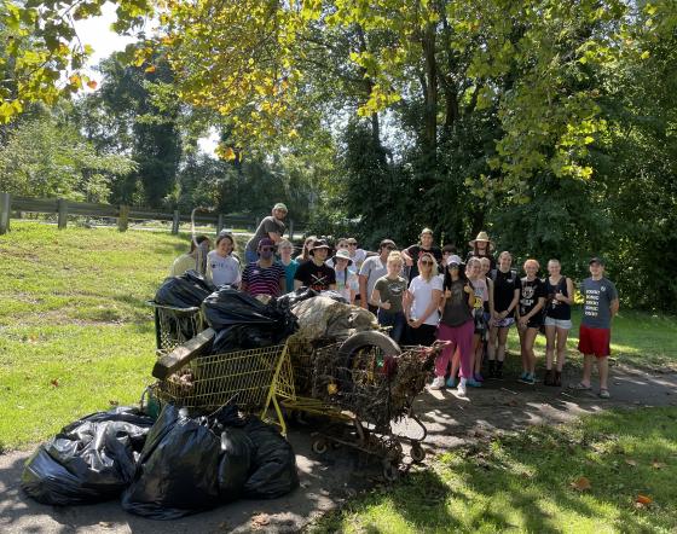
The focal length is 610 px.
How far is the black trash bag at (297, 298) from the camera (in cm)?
585.9
